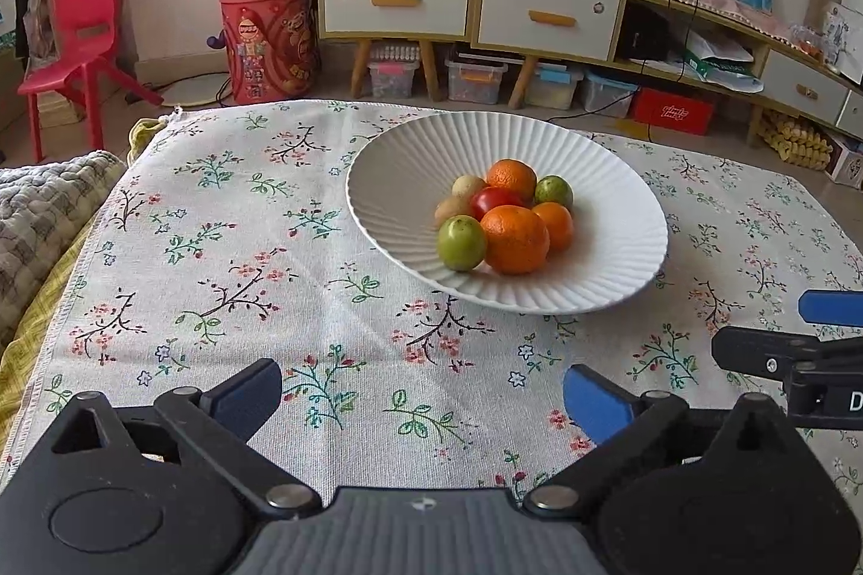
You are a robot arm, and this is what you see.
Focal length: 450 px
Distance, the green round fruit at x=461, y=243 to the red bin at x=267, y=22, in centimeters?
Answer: 106.1
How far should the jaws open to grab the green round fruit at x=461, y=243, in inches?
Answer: 1.0
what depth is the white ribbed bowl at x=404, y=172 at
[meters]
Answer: 0.308
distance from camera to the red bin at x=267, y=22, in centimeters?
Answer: 98.7
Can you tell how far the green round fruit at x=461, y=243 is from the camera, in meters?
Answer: 0.224
